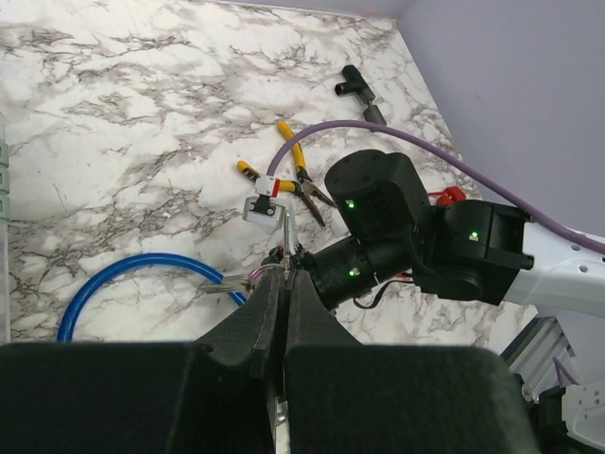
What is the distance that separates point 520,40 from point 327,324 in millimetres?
817

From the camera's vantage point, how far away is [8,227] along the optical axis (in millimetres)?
333

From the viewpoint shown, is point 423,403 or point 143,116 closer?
point 423,403

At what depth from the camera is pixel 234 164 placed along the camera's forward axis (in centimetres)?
48.5

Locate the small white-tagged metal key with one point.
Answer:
[285, 270]

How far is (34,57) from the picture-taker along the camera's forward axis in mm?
393

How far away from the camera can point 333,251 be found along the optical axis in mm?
343

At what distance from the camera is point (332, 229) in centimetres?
53.9

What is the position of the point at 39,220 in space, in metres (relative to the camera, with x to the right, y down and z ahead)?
(-0.253, -0.010, 0.348)

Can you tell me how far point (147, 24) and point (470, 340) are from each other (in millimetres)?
683

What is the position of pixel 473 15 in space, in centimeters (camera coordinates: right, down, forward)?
(33.7, -43.5, 73.8)

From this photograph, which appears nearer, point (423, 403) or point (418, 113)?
point (423, 403)

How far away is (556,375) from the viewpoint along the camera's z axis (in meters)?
0.726

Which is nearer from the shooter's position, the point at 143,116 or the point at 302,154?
the point at 143,116

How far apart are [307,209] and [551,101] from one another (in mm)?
521

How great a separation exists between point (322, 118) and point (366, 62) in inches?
8.20

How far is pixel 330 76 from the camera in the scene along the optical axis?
648 millimetres

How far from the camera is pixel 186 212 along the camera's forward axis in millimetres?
429
